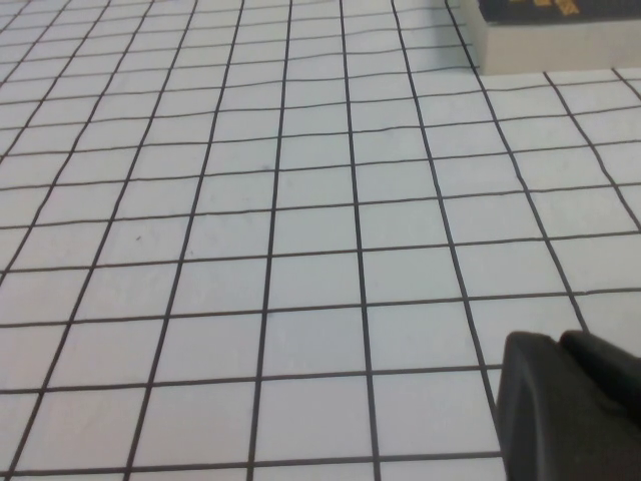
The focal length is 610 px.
What's the z-distance of the spot at pixel column 272, row 163 from the camera? (in centimetres)
=> 40.6
Checking: how far is the spot at pixel column 445, row 387 from my camera right now? (in centimetres)
=> 25.9
What's the depth to the spot at pixel column 381, row 38? (in centimetres)
=> 52.9
Say the depth of the spot at pixel column 269, row 144. (in centimetres)
=> 42.5
Compare the spot at pixel column 570, row 172 with the spot at pixel column 517, row 105: which one is closer to the camera?
=> spot at pixel column 570, row 172
Judging from the image, how far is the spot at pixel column 381, row 38 from the spot at pixel column 272, row 163? (in centimetres)
=> 19.3
distance the spot at pixel column 517, row 105 and the spot at pixel column 570, row 172
(in centimetres)
=> 8.4
